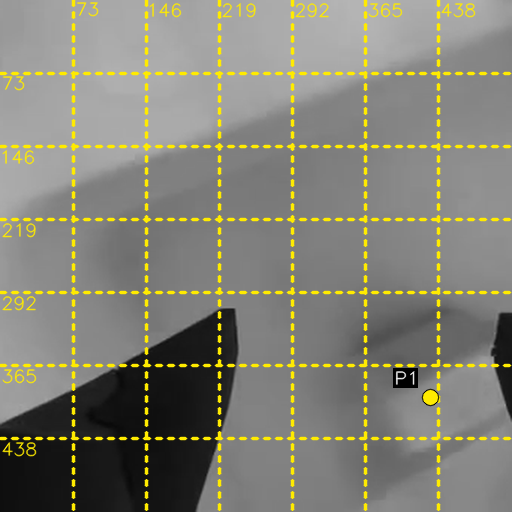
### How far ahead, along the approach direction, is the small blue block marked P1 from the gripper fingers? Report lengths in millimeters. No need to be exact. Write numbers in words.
fifty-seven millimetres

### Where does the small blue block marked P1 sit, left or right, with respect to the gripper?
right

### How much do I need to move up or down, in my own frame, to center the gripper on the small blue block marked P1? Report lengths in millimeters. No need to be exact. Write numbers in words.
sixty-one millimetres down

